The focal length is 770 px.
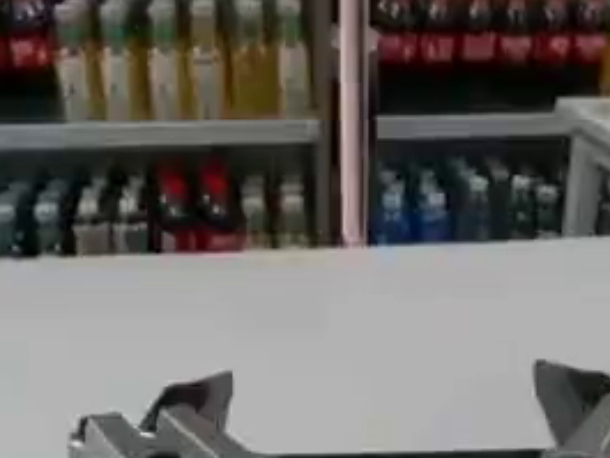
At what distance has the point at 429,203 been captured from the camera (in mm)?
1402

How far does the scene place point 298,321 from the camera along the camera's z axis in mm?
501

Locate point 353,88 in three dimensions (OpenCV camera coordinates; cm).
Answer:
(7.8, -21.9, 118.9)

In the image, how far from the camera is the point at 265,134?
132.1 cm

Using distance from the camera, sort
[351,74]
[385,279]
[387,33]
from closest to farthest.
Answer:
1. [385,279]
2. [351,74]
3. [387,33]

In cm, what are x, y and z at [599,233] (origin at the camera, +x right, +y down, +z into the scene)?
(57.4, 0.9, 143.8)

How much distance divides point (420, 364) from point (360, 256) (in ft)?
0.537

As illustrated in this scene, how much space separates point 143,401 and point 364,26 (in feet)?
2.805

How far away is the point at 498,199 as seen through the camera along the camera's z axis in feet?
4.617

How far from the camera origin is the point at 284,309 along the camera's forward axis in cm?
51.6

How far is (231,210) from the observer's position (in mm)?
1395

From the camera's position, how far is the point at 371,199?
1.311m

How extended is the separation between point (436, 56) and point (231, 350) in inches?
38.47

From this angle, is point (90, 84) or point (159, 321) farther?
point (90, 84)

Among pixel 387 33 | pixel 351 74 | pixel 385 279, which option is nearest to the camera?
pixel 385 279

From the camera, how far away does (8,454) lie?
381mm

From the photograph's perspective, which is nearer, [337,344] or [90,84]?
[337,344]

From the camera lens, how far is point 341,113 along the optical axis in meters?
1.215

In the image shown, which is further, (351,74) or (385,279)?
(351,74)

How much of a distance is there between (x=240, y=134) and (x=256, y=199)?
5.15 inches

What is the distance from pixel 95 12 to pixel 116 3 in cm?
5.6

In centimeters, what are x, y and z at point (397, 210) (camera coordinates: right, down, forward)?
(17.3, -3.4, 140.3)

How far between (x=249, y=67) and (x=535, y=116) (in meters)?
0.516
